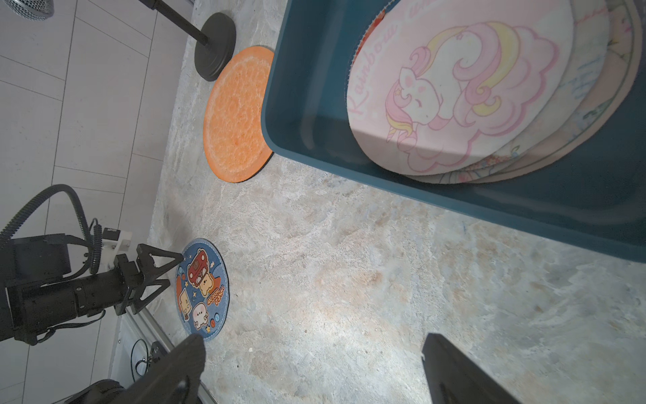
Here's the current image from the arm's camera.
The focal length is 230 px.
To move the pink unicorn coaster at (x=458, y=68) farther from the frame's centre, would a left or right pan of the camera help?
left

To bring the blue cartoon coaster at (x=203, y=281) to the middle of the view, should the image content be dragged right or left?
right

